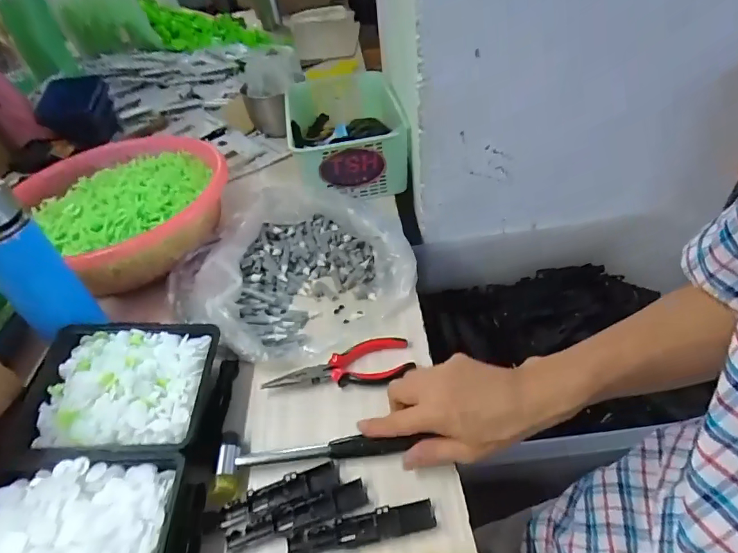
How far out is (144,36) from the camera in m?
1.461

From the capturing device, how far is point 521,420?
35.3 cm

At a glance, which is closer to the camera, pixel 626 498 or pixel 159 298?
pixel 626 498

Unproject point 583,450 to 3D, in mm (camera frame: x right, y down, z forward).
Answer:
(232, 188, 482)

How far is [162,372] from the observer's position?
447mm

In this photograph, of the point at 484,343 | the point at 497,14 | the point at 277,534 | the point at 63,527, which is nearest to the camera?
the point at 63,527

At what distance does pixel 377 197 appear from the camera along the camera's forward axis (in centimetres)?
73.4

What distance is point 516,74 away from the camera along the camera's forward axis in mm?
601

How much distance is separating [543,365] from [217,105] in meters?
1.020

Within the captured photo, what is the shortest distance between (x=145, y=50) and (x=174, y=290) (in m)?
1.306

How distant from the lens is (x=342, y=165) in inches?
26.71

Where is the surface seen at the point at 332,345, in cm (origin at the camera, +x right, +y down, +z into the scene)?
(-4.2, 7.9, 50.9)

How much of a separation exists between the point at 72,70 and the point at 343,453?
1.322m

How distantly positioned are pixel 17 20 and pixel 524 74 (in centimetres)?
119.0

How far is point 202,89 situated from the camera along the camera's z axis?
120.9 centimetres

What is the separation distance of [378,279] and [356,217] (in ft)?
0.292

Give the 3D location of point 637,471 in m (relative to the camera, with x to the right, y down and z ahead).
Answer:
(0.257, 0.187, 0.425)

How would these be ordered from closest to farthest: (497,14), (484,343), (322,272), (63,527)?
(63,527), (497,14), (322,272), (484,343)

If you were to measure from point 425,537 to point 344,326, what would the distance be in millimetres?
241

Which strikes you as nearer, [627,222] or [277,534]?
[277,534]

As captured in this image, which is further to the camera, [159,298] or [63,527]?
[159,298]

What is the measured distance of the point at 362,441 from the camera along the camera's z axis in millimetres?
413

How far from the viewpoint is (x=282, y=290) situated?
59.1 centimetres
